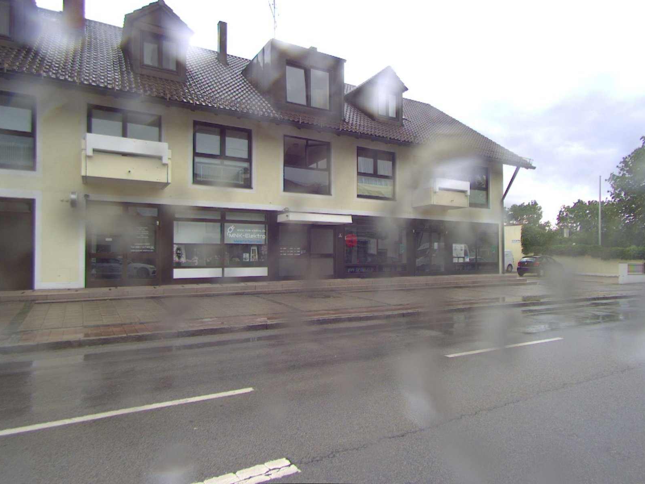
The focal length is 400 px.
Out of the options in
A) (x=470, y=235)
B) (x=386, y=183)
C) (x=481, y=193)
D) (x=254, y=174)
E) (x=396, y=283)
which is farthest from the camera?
(x=470, y=235)

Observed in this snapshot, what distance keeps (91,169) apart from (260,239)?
6260mm

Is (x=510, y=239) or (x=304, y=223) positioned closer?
(x=304, y=223)

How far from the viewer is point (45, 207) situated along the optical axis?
1155cm

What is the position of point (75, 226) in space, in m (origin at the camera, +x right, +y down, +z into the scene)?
(-7.56, -0.47, 11.93)

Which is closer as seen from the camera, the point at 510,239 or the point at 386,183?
the point at 386,183

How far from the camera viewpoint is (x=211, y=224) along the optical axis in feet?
47.2

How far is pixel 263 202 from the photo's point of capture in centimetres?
1513

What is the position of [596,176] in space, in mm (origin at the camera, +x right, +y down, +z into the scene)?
(20427, -4686, 30376)

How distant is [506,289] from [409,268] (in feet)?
14.3

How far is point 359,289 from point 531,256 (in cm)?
1929

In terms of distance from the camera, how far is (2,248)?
11057 millimetres

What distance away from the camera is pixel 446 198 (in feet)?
60.2

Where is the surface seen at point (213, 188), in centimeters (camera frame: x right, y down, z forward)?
(-392, -182, 1412)

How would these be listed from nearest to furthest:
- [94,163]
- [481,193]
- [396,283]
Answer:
1. [94,163]
2. [396,283]
3. [481,193]

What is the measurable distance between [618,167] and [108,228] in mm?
38612

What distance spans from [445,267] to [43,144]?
17.4 m

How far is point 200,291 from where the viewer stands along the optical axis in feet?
40.6

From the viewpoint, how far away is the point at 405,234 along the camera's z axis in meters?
18.9

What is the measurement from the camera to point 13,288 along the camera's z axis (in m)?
11.1

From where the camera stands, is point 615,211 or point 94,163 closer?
point 94,163

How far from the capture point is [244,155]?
14.8 m

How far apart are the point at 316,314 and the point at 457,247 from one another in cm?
1341
